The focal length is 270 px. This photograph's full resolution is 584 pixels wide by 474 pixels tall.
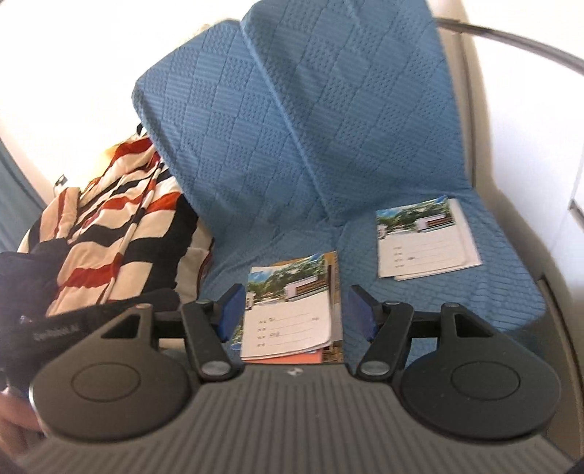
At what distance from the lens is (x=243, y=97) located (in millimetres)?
522

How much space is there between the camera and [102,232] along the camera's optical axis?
763 millimetres

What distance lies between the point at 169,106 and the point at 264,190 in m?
0.323

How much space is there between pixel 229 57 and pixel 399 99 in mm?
357

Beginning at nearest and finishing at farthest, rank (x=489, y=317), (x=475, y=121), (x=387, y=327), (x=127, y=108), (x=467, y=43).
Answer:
(x=387, y=327), (x=489, y=317), (x=467, y=43), (x=475, y=121), (x=127, y=108)

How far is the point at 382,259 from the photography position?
20.57 inches

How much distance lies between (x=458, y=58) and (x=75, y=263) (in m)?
1.245

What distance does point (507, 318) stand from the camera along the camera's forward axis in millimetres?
317

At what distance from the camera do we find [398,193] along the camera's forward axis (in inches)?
24.06

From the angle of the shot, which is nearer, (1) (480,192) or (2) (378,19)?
(2) (378,19)

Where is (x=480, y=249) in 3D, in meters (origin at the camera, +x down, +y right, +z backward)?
(0.053, 0.364, -0.433)

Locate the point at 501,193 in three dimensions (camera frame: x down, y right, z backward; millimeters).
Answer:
(-77, 533, -537)

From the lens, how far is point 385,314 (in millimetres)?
88

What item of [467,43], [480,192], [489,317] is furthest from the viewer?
[480,192]

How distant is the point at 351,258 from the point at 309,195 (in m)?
0.191

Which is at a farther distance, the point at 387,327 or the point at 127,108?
the point at 127,108

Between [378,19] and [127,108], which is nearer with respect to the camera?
[378,19]

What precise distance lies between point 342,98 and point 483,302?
0.460 meters

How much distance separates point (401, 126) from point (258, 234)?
0.468 meters

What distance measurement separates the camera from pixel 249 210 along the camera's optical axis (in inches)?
28.56

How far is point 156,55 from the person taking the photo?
125.7 cm

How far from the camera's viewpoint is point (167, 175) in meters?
0.951

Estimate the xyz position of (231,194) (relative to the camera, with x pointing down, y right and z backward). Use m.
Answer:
(-0.076, -0.170, -0.697)
